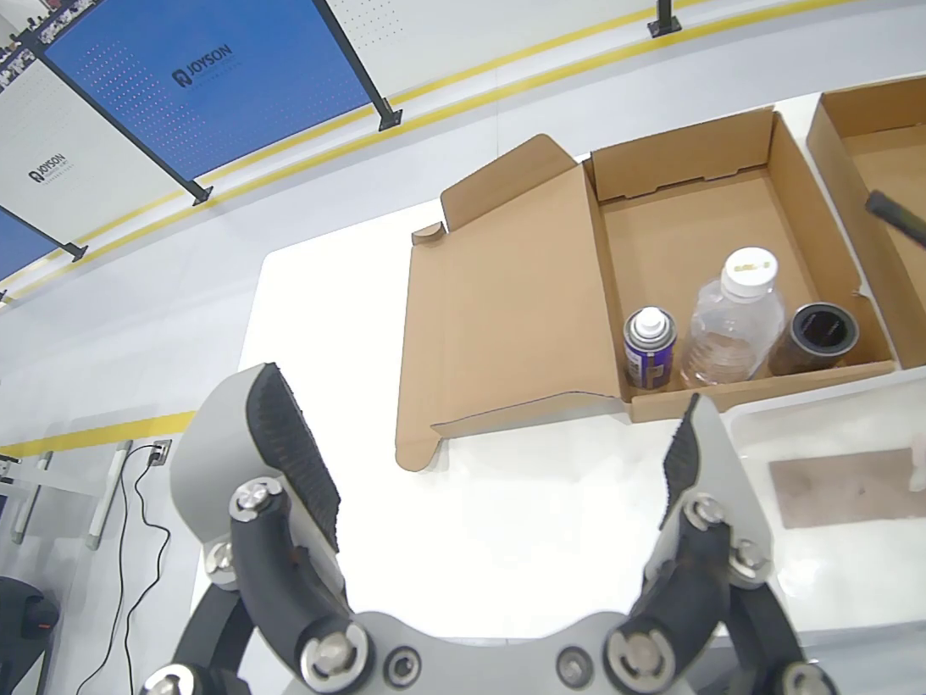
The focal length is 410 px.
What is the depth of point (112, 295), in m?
2.451
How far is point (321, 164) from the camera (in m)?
2.281
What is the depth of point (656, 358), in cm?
36.0
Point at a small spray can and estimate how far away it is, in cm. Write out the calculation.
Location: (650, 332)
Opposite edges: (625, 348), (673, 348)
Span in the image = 673 − 625 = 48 px
Real span ≈ 4.1 cm
Distance = focal length × real span ÷ span in the image = 410 × 4.1 ÷ 48 = 35.0 cm
